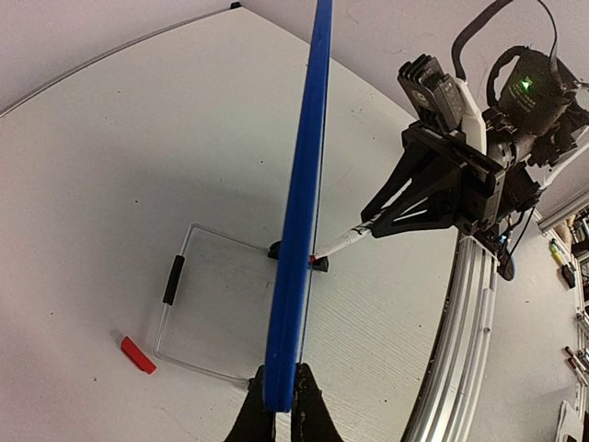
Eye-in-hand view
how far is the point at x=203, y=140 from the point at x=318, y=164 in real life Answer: 390 millimeters
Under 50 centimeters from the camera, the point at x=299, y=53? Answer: Nope
